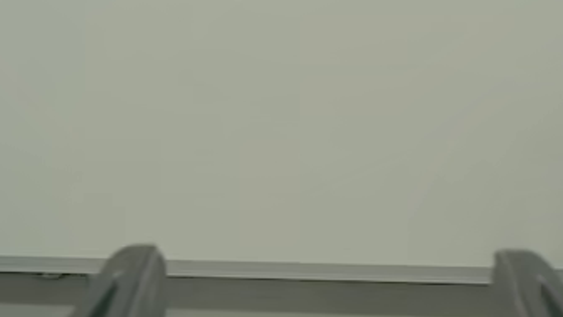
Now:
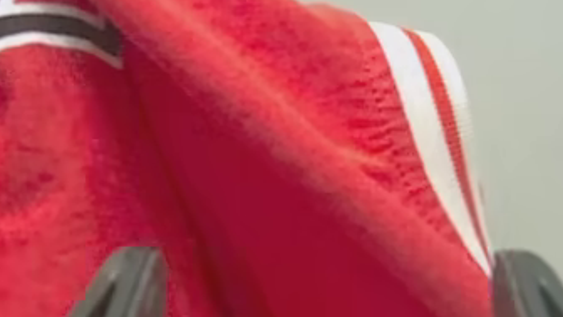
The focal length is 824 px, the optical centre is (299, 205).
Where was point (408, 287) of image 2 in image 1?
moved
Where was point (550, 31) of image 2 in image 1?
out of view
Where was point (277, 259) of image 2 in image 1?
moved
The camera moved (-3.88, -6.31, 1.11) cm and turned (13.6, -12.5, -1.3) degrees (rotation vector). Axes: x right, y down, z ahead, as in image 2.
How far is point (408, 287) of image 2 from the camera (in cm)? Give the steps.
Same point in image 1: it moved, so can't triangulate
Depth by eye ≈ 14.9 cm
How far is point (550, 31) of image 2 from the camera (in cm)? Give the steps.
Same point in image 1: out of view, so can't triangulate
Depth by eye ≈ 63.2 cm
